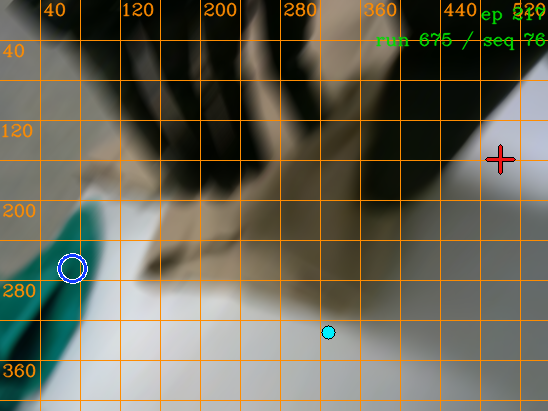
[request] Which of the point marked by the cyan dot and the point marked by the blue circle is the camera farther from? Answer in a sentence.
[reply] Given the point marked by the cyan dot and the point marked by the blue circle, the farther one from the lens is the point marked by the blue circle.
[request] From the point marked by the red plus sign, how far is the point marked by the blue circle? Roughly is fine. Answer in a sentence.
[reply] The segment joining the point marked by the red plus sign and the point marked by the blue circle has a length of 36 centimeters.
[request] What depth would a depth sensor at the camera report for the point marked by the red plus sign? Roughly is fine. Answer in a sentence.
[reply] Along the camera's viewing axis, the point marked by the red plus sign is 15 centimeters out.
